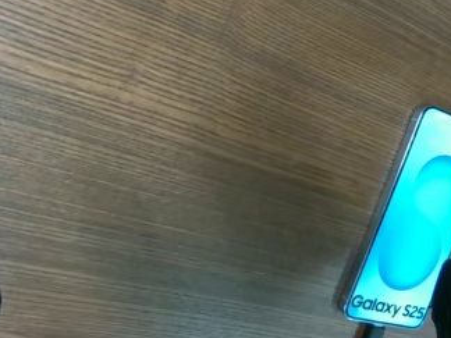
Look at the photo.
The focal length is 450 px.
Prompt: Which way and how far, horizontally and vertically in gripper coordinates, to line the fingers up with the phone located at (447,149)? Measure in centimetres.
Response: 14.3 to the right, 6.9 down

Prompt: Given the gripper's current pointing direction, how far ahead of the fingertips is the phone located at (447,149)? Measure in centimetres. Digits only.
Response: 17.9

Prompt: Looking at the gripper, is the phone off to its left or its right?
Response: right

